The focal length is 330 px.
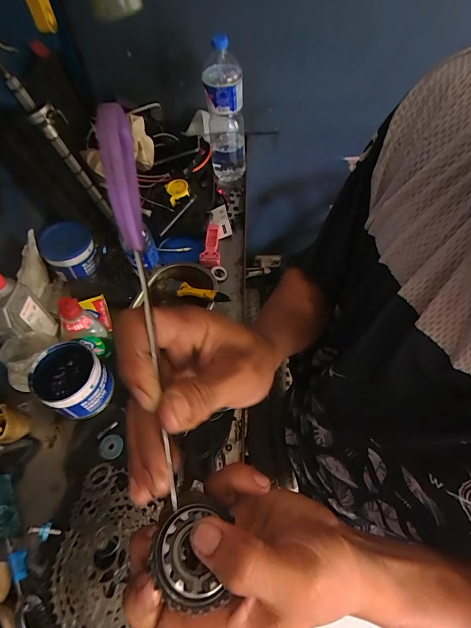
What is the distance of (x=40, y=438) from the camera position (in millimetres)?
555

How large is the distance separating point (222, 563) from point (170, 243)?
680mm

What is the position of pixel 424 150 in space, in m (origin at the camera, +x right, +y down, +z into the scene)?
(0.133, -0.115, 0.232)

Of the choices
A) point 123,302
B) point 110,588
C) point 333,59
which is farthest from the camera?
point 333,59

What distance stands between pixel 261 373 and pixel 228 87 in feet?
2.301

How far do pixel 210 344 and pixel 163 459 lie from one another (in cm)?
7.1

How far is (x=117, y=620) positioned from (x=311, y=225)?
115.3 cm

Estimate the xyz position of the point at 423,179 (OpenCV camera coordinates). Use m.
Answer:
(0.131, -0.094, 0.229)

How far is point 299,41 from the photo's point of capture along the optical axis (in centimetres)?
80.9

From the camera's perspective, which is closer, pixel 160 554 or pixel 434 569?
pixel 160 554

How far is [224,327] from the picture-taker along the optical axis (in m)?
0.213

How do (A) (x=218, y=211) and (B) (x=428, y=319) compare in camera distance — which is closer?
(B) (x=428, y=319)

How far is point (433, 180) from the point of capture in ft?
0.744

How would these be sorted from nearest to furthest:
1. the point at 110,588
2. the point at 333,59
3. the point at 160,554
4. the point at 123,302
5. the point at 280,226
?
the point at 160,554, the point at 110,588, the point at 123,302, the point at 333,59, the point at 280,226

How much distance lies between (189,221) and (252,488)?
65.6cm

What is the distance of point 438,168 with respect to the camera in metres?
0.221

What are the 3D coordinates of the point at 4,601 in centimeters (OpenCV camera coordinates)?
(-28.9, 36.0, 41.2)

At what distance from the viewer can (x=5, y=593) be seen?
0.415 meters

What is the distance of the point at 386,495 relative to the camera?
1.016 ft

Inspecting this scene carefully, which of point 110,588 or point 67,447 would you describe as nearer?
point 110,588

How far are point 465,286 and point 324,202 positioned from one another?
106.0 cm

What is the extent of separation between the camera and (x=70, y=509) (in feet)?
1.587

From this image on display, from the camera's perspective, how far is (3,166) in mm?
545
